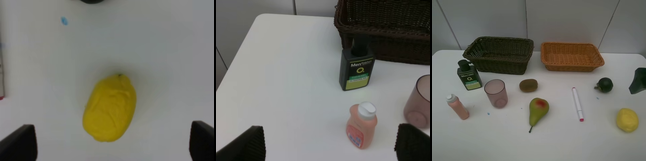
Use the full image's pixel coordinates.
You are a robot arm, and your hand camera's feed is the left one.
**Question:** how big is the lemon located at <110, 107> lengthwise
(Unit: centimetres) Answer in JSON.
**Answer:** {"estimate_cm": 8.9}

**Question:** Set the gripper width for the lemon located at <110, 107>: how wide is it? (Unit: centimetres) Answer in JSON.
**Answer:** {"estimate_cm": 5.7}

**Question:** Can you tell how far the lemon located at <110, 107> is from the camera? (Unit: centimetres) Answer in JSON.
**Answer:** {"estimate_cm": 23.3}

